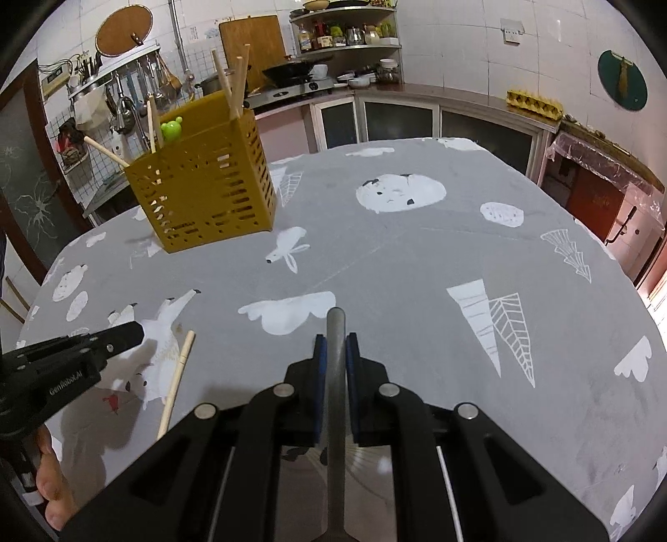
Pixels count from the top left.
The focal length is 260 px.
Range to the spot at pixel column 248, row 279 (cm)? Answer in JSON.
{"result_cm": 22.7}
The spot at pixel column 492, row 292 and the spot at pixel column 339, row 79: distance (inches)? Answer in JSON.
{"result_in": 77.4}
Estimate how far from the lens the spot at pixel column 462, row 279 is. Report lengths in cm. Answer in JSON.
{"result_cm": 19.3}
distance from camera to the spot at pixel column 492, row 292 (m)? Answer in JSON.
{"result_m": 0.178}
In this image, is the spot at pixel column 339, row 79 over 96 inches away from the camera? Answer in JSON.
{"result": false}
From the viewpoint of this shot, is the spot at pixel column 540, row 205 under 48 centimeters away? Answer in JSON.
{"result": true}
